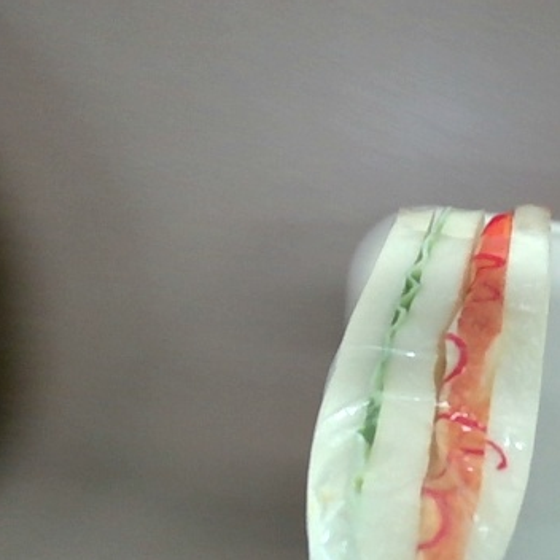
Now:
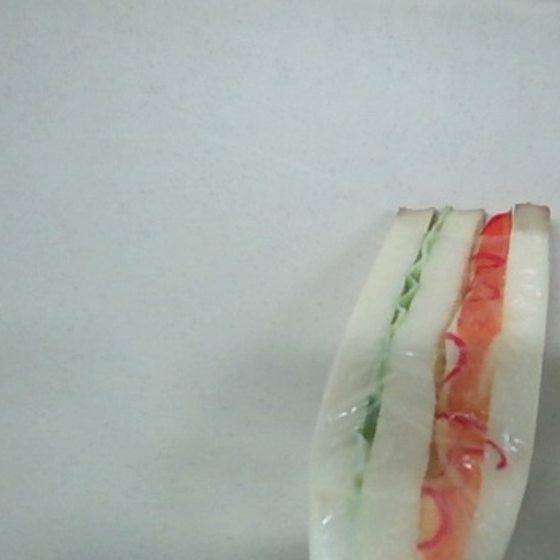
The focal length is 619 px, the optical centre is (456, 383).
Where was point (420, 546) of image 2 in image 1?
moved
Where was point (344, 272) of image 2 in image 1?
out of view
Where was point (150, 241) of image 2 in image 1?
out of view
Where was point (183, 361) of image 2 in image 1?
out of view
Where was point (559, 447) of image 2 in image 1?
out of view
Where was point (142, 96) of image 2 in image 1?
out of view
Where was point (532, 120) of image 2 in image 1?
out of view
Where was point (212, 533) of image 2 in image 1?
out of view
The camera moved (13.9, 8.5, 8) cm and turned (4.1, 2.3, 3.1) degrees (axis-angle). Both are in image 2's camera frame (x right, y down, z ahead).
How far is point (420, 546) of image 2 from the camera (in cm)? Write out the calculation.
Same point in image 1: it moved, so can't triangulate
Depth by eye ≈ 11.6 cm
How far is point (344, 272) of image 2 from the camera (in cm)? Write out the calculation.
Same point in image 1: out of view, so can't triangulate
Depth by eye ≈ 20.1 cm
